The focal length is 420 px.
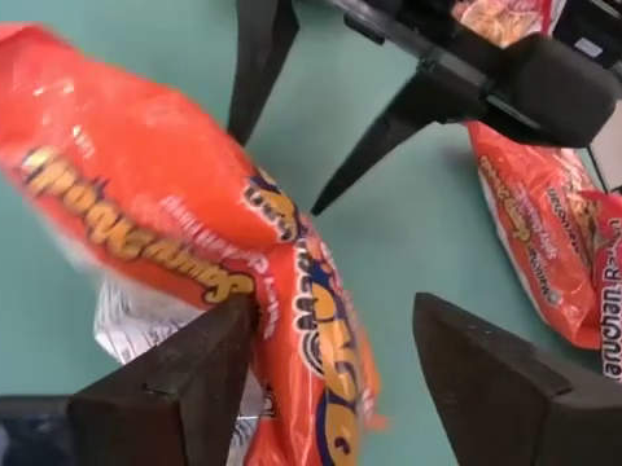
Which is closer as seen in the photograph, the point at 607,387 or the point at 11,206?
the point at 607,387

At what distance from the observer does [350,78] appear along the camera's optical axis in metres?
0.261

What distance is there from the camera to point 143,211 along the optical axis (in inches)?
3.92

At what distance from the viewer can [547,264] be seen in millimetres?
231

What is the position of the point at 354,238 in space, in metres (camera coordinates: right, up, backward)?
(0.021, -0.003, -0.208)

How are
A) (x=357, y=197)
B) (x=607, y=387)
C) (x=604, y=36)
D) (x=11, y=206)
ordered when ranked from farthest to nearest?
1. (x=604, y=36)
2. (x=357, y=197)
3. (x=11, y=206)
4. (x=607, y=387)

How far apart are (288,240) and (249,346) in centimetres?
2.8

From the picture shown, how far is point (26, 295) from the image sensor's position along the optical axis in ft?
0.434

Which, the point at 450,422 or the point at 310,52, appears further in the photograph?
the point at 310,52

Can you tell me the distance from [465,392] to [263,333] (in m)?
0.048

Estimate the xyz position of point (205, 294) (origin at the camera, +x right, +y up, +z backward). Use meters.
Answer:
(-0.028, -0.016, -0.109)

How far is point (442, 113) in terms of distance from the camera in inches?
6.15

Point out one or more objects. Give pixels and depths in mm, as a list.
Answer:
- packet (163, 194): 100 mm

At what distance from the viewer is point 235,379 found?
0.291 feet

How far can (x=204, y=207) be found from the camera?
0.335 feet

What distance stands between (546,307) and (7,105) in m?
0.250

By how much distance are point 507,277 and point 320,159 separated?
13.2cm

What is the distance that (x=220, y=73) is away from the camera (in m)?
0.212
